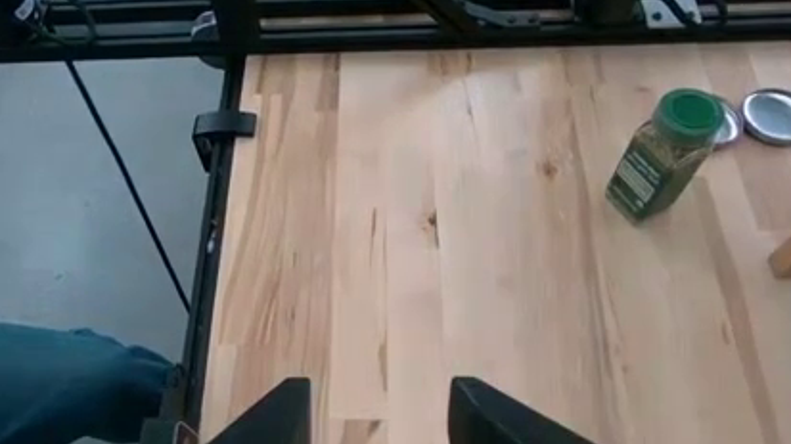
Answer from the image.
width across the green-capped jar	2.0 inches
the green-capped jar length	4.2 inches
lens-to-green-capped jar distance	17.6 inches
